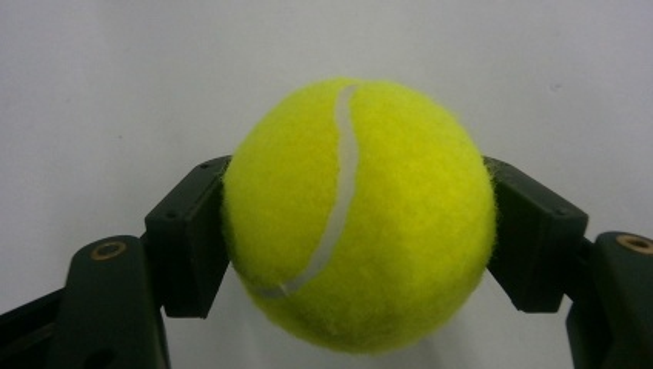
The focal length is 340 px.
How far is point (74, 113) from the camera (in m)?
0.14
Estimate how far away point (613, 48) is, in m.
0.14
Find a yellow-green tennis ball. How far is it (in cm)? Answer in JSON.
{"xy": [359, 209], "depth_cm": 6.4}
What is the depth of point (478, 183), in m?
0.07
